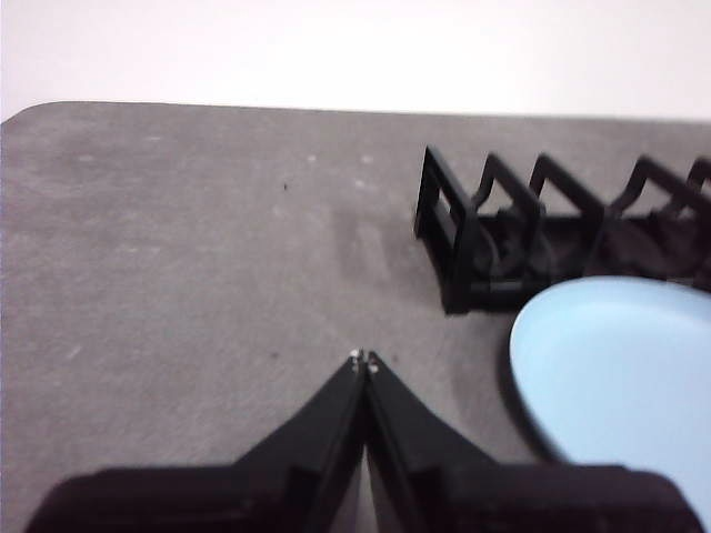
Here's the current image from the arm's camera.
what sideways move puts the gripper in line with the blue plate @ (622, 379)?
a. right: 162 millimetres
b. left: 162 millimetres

a

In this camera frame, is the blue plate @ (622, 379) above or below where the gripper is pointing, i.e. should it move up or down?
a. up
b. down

b

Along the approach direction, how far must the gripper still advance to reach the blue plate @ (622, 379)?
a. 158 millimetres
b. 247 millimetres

a

